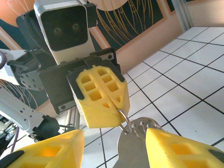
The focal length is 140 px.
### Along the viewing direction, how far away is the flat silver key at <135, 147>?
13.5 cm

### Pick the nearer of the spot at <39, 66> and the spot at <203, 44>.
The spot at <39, 66>

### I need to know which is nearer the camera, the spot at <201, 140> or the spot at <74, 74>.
The spot at <74, 74>

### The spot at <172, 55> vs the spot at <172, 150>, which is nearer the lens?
The spot at <172, 150>

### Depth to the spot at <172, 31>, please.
73.1 cm

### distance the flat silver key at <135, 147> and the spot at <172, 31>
75.1 cm

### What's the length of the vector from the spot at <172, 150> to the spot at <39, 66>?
23.8 cm

